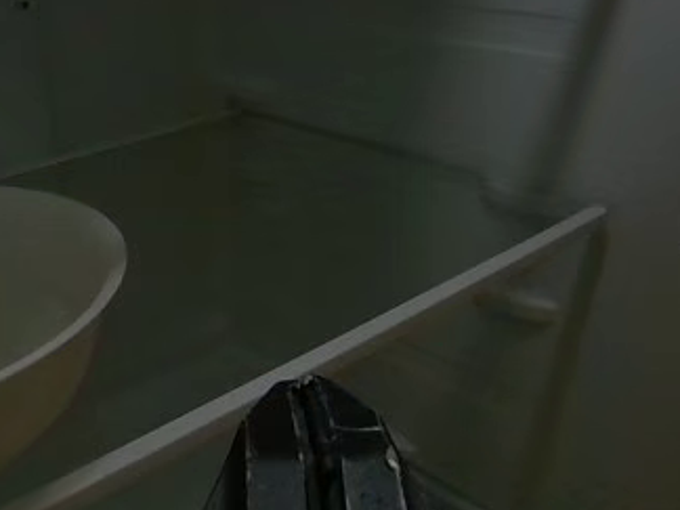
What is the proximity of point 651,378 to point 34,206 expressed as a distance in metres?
0.304

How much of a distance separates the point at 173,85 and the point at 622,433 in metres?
0.347

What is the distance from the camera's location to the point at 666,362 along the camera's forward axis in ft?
1.391

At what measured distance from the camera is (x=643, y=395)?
0.437 meters

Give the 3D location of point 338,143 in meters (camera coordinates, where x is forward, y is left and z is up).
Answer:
(0.516, 0.002, 0.067)

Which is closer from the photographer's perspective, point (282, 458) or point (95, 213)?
point (282, 458)

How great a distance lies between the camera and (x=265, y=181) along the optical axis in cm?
56.6

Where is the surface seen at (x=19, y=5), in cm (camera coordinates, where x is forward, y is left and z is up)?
(46.8, 18.0, 14.1)

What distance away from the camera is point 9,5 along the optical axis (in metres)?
0.464

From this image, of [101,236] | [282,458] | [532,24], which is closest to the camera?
[282,458]

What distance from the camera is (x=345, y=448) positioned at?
87mm

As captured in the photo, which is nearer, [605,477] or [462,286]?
[462,286]

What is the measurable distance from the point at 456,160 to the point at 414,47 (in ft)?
0.210

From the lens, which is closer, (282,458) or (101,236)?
(282,458)

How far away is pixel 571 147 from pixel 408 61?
0.102 meters

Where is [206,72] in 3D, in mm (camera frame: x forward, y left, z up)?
(577, 91, 124)

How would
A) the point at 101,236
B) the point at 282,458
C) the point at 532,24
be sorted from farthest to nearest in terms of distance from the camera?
1. the point at 532,24
2. the point at 101,236
3. the point at 282,458

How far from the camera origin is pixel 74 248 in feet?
0.930

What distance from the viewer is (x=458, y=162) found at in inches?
18.35

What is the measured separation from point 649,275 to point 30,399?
30.4 cm

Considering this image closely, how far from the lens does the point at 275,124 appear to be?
54.9 centimetres

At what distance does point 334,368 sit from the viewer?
0.295 m

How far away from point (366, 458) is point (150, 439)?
0.179m
